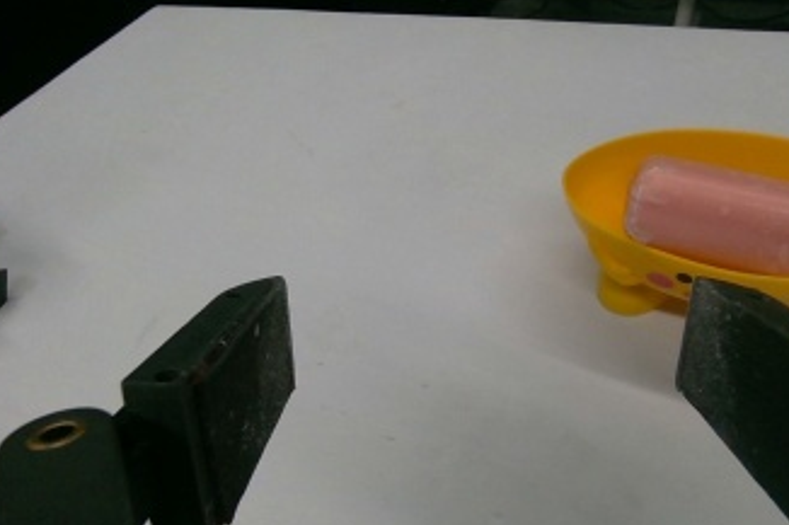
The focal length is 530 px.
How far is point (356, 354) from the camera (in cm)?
25.1
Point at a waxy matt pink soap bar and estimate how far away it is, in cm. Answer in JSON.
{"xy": [751, 218], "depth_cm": 17.0}
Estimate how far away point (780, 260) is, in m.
0.171
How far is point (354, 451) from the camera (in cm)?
22.2
